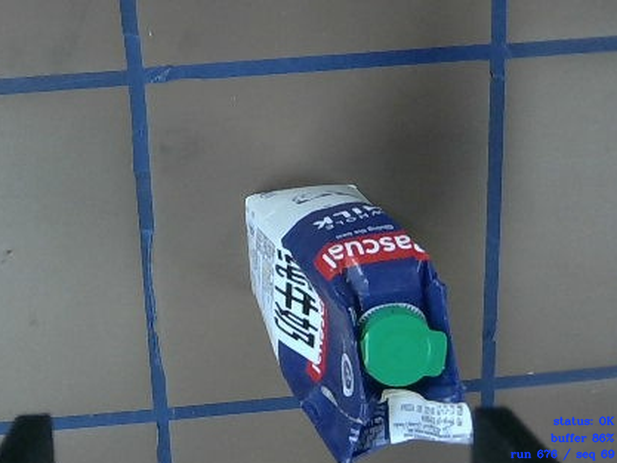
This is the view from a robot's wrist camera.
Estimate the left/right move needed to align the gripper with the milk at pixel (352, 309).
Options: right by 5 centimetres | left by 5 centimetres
right by 5 centimetres
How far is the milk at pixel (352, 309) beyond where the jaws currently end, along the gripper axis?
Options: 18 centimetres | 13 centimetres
13 centimetres
